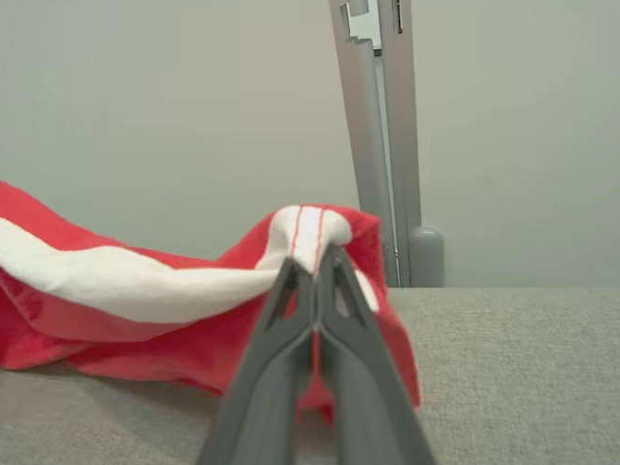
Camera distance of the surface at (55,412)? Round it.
I'd estimate 0.23 m.

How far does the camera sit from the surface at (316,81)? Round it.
That's 0.48 m.

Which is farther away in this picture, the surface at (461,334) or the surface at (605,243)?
The surface at (605,243) is more distant.

